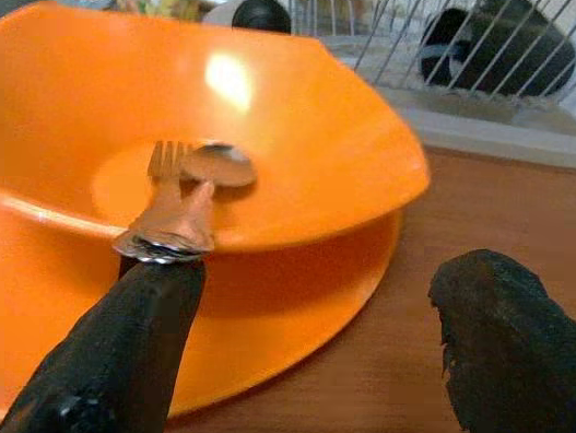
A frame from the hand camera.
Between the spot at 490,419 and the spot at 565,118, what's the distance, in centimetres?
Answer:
41.4 cm
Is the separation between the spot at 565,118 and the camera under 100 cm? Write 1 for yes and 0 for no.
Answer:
1
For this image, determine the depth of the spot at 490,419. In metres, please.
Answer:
0.074 m
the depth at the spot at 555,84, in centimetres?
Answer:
39.8 cm
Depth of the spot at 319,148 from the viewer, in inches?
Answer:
9.2 in
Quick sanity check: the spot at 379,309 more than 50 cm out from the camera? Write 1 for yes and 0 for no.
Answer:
0
